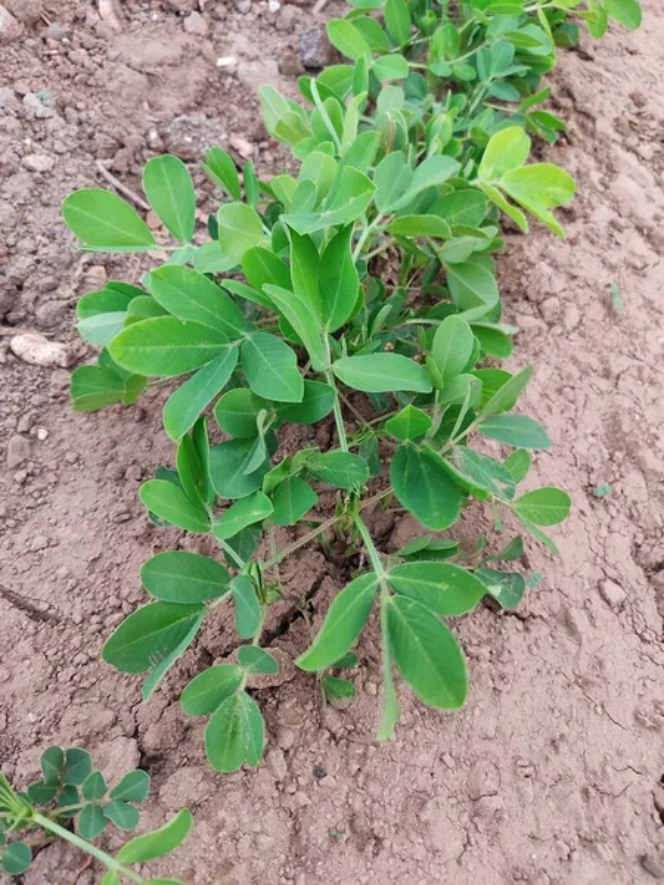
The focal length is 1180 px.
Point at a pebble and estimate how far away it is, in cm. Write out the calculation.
Pixel: (42, 350)
Edges: (9, 342), (74, 359)
Span in the image = sqrt((74 - 9)^2 + (359 - 342)^2) = 67 px
True span ≈ 3.3 cm
Depth = focal length * true span / span in the image = 1180 * 3.3 / 67 = 58.1 cm
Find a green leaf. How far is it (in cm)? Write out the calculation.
Pixel: (167, 347)
Edges: (109, 350), (227, 342)
Span in the image = sqrt((227 - 109)^2 + (350 - 342)^2) = 118 px
True span ≈ 4.7 cm
Depth = focal length * true span / span in the image = 1180 * 4.7 / 118 = 47.0 cm
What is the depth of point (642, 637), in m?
0.542
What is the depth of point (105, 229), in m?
0.525
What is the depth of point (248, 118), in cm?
71.0
